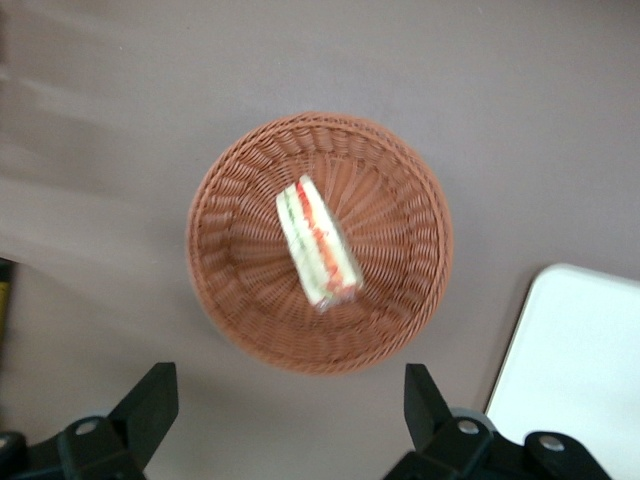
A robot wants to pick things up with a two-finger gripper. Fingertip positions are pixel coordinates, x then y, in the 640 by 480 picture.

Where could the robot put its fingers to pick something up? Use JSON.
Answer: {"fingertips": [[287, 278], [365, 253]]}

